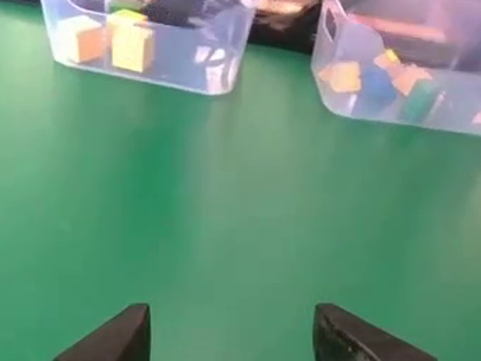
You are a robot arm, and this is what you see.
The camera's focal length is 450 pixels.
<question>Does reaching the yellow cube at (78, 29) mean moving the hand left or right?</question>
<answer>That's left.</answer>
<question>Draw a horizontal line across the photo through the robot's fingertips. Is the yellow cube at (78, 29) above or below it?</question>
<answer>The yellow cube at (78, 29) appears above the robot's fingertips in the photo.</answer>
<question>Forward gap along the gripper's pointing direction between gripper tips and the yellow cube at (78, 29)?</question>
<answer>I'd say 34.1 centimetres.</answer>
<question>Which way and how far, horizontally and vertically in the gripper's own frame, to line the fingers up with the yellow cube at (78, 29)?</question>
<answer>Go 11.4 centimetres to the left and 10.1 centimetres up.</answer>
